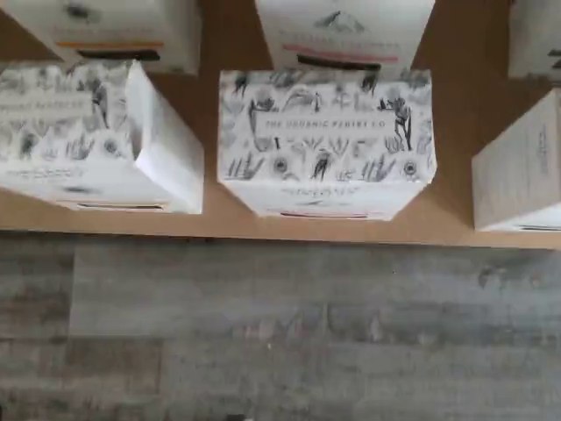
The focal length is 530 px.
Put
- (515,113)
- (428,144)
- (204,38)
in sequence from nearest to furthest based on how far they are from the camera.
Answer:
(428,144) → (515,113) → (204,38)

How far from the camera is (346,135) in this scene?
0.953 feet

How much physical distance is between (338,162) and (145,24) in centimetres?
21.2

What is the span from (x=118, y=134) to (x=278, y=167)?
0.092m

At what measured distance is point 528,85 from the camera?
471mm

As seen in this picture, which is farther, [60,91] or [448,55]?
[448,55]

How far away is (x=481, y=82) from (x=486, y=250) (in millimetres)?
164

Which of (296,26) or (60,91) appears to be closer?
(60,91)

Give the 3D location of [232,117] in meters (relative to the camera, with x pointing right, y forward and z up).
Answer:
(-0.031, 0.298, 0.058)

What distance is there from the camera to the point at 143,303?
54.4 centimetres

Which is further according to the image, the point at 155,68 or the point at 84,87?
the point at 155,68

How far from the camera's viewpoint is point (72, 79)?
30.1 cm

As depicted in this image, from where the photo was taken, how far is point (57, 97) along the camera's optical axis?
0.301 m

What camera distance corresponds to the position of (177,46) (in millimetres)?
446

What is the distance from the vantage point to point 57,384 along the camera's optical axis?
1.764ft

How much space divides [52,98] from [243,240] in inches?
10.81

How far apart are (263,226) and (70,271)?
0.224m

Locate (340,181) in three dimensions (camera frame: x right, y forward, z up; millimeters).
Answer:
(29, 293, 21)

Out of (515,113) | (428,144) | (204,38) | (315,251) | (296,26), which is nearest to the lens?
(428,144)

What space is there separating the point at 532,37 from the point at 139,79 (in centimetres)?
30.3

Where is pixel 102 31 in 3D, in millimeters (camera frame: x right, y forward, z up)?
(-144, 415, 147)

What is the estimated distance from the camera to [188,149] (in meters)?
0.419

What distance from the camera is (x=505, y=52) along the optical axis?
47.6cm
